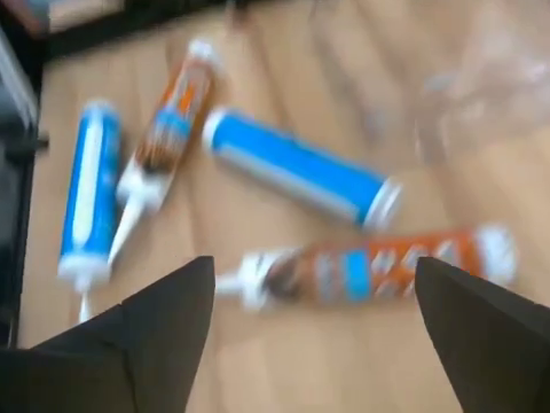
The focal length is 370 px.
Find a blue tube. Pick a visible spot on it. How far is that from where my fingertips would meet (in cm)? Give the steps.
Where the fingertips would meet: pixel (319, 272), depth ≈ 10.9 cm
Blue tube: pixel (353, 193), depth ≈ 33.8 cm
Ahead = object depth - fingertip depth = 33.8 - 10.9 = 22.9 cm
Right of the fingertips ≈ 5.3 cm
Down from the fingertips ≈ -3.3 cm
Distance = √(ahead² + right² + down²) = √(22.9² + 5.3² + (-3.3)²) = 23.7 cm
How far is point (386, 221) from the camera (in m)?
0.335
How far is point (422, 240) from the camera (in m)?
0.303
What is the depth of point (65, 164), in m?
0.475
